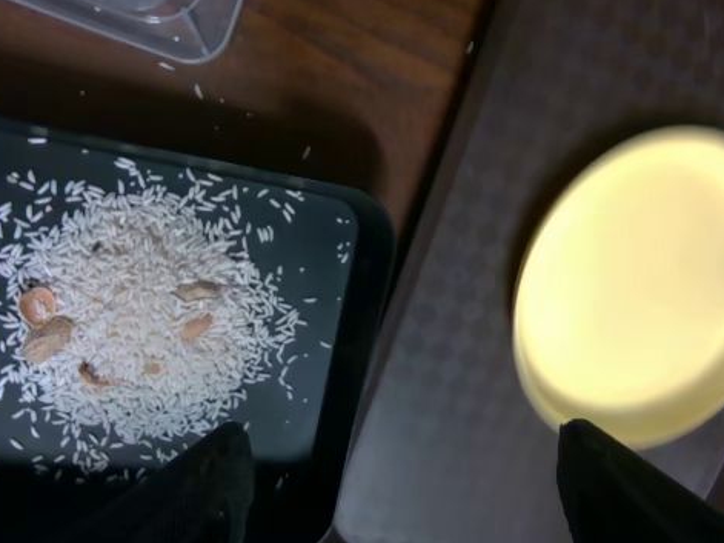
Taking pixel [66, 219] as the reference, how far behind it is pixel [684, 465] in depth?
Answer:
Roughly 10.5 cm
Please compare pixel [667, 376] and pixel [80, 248] and say which is nearer to the camera.
Answer:
Pixel [80, 248]
In this image, is pixel [388, 228] over 10 cm away from the camera? Answer yes or no.
Answer:
Yes
What is the depth value of pixel [388, 145]?
Answer:
Roughly 24.7 cm
At what distance from the camera does pixel [239, 222] appear?
Answer:
Roughly 24.3 cm
If you measured straight from pixel [66, 219] to pixel [667, 376] with a ruler, what would you get?
Answer:
Roughly 35.3 cm
